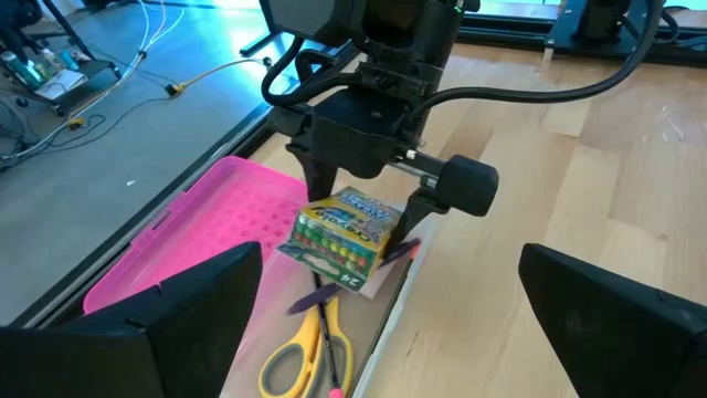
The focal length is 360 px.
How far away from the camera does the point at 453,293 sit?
32.3 centimetres

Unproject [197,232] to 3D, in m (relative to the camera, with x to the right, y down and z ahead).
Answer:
(-0.183, 0.034, 0.409)

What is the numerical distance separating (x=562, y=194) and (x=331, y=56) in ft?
1.404

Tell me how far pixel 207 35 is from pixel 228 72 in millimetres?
903

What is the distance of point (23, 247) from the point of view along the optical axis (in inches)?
75.87

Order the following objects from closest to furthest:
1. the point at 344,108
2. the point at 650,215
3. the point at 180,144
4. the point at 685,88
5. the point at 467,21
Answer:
the point at 344,108
the point at 650,215
the point at 685,88
the point at 467,21
the point at 180,144

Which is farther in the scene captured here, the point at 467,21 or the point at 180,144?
the point at 180,144

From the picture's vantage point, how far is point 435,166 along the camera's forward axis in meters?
0.261

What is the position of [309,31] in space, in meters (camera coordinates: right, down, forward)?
(-0.026, -0.095, 0.197)

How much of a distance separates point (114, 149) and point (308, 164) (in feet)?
8.869

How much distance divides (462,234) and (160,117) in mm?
2824

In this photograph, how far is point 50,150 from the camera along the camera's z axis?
2.557 meters

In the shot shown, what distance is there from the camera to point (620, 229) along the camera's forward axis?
1.113 ft

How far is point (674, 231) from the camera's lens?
32.9 cm

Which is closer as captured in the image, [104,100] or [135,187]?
[135,187]

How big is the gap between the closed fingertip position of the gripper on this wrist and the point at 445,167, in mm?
160

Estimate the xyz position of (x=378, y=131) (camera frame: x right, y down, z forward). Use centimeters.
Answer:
(1.3, -4.4, 21.8)

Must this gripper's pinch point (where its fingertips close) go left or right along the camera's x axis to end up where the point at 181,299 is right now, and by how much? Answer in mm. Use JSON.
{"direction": "left", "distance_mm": 44}

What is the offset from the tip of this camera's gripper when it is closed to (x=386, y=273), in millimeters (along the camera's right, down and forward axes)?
(18, 49, 235)

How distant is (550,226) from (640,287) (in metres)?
0.310

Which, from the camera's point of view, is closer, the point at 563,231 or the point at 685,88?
the point at 563,231

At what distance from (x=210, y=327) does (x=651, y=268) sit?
372 mm

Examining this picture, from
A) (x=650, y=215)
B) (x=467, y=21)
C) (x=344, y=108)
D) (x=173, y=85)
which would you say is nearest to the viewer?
(x=344, y=108)

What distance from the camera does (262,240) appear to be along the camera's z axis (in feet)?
1.287

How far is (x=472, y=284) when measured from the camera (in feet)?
1.070

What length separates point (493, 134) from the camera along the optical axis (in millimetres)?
461

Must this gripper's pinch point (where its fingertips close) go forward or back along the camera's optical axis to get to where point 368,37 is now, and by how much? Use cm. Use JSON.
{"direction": "forward", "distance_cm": 11.3}
